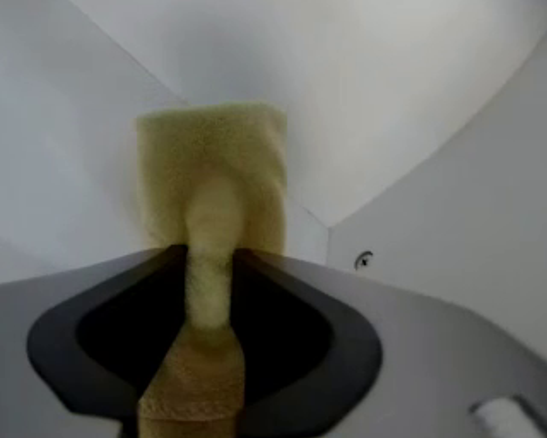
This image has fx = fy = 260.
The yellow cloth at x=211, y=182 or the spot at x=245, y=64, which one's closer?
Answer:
yellow cloth at x=211, y=182
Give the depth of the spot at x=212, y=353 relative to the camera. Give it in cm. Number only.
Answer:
12.0
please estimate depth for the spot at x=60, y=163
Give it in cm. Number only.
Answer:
10.8
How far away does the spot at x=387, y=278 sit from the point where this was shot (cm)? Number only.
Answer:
15.5
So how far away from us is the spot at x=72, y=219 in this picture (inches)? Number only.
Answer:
4.2
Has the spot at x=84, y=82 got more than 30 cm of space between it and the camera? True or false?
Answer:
false
